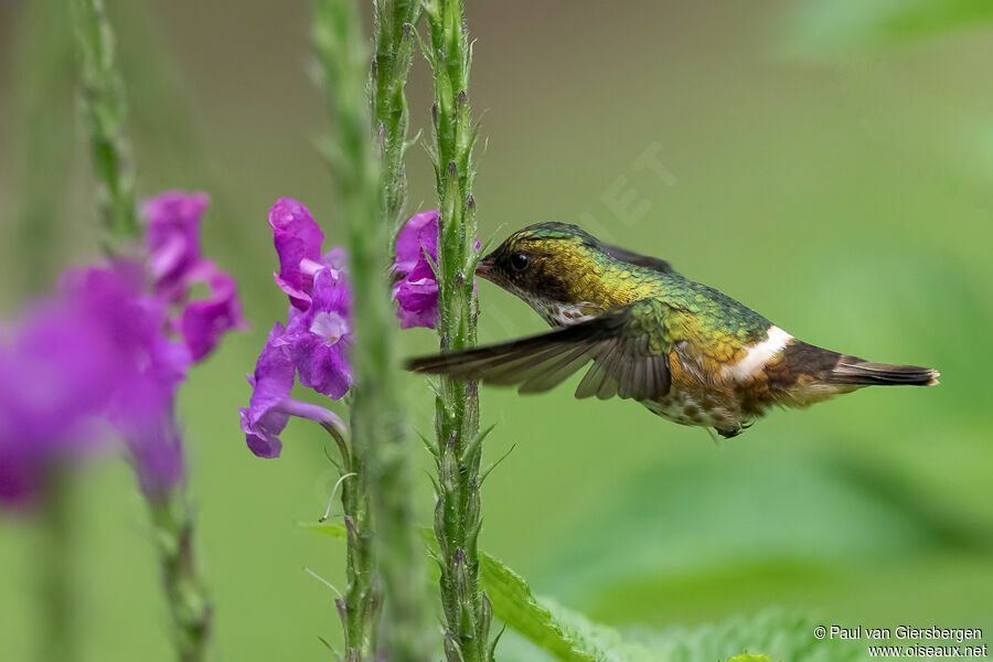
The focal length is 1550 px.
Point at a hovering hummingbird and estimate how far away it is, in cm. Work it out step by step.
Location: (651, 338)
Edges: (479, 271), (933, 382)
Size in the image = sqrt((933 - 479)^2 + (382 - 271)^2) = 467 px
Physical size ≈ 6.8 cm
Distance from the camera = focal length * physical size / size in the image = 1550 * 6.8 / 467 = 22.6 cm
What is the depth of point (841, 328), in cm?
30.3
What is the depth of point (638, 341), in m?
0.214
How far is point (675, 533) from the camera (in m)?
0.302
